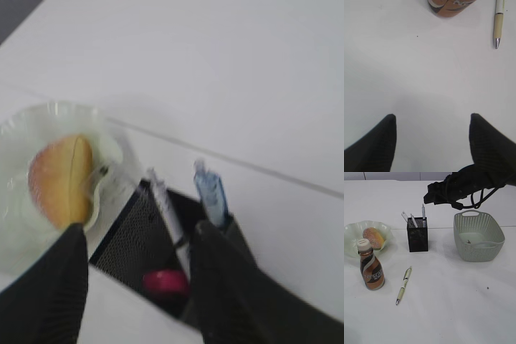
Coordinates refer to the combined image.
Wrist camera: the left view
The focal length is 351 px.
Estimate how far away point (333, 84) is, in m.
0.363
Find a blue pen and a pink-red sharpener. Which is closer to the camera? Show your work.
Blue pen: pixel (210, 192), depth ≈ 19.0 cm
Pink-red sharpener: pixel (167, 281), depth ≈ 26.8 cm
Depths: 19.0 < 26.8
Closer to the camera: blue pen
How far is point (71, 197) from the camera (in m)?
0.348
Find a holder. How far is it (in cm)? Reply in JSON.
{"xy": [146, 244], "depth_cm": 27.6}
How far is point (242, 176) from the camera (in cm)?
34.2
